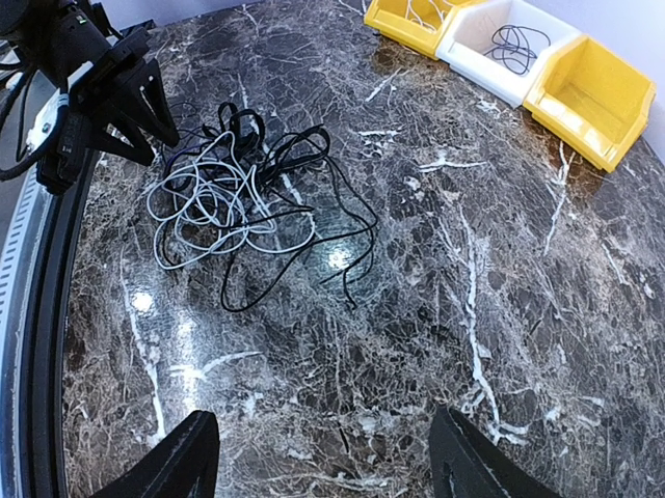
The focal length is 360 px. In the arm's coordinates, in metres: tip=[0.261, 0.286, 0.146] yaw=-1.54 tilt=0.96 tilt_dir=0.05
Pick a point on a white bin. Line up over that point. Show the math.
White bin: at (464, 44)
Spot straight below the gripper: (330, 432)
Offset right in the image ≈ 0.170 m
Offset up in the image ≈ 0.402 m
Image right, in the arm's axes = (cos(yaw), sin(yaw)) = (cos(-1.54), sin(-1.54)) = (0.031, -1.000)
Image up, in the arm's axes = (-sin(yaw), cos(yaw)) = (1.000, 0.031)
Move = offset right * image right + offset up * image up = 0.170 * (0.031, -1.000) + 0.402 * (1.000, 0.031) = (0.407, -0.158) m
Target = tip + move = (0.261, 0.286) + (0.407, -0.158) = (0.668, 0.128) m
Length of the move = sqrt(0.407^2 + (-0.158)^2) = 0.437 m
Lined up before the move (within 0.02 m)? 0.437 >= 0.02, so no
